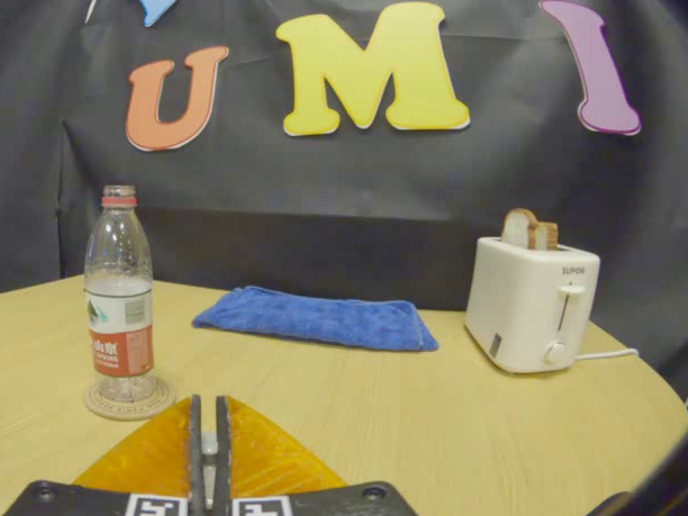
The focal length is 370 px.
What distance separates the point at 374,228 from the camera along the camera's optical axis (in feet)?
2.117

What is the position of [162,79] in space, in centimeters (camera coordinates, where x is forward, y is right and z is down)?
(71.4, -42.1, -52.4)

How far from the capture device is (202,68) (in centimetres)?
68.9

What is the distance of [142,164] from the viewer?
73.0 centimetres

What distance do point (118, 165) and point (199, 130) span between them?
25.4 centimetres

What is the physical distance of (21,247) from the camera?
0.690 metres

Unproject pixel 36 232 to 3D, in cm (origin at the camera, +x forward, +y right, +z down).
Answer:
(72.3, -84.5, -7.8)

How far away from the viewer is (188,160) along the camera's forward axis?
71.3cm

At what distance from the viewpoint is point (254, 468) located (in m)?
0.088

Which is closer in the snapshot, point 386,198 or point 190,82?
point 386,198

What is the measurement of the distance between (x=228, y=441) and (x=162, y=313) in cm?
51.8

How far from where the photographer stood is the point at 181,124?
71.4 centimetres

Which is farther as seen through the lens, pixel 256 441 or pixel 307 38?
pixel 307 38

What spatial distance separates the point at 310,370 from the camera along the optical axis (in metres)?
0.409

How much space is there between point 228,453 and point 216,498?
0.025 m

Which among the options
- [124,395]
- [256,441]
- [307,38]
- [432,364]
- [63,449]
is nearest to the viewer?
[256,441]

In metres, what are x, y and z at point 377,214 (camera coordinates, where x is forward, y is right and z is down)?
(0.640, 0.062, -0.087)

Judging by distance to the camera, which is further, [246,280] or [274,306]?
[246,280]

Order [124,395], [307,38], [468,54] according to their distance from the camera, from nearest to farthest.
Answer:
[124,395], [468,54], [307,38]

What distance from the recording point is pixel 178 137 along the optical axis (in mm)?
717

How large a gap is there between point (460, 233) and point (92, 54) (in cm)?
115.5

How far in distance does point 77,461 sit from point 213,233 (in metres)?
0.602

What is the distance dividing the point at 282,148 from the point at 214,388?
52.4cm
